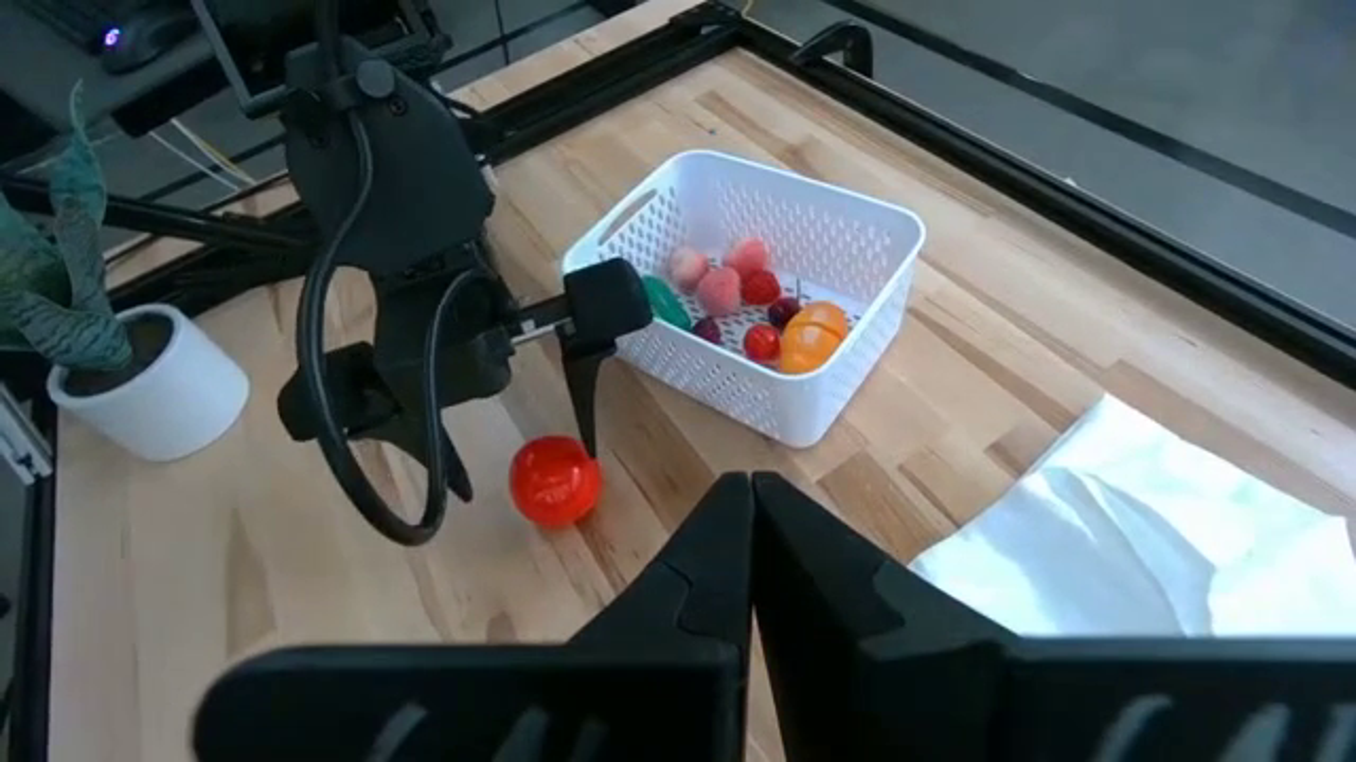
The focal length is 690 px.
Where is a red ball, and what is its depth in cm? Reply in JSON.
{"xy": [554, 473], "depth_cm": 40.0}
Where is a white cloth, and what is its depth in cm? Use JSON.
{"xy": [1136, 542], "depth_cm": 32.3}
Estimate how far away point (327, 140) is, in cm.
24.9
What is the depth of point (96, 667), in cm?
41.5
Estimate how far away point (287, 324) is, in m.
0.59
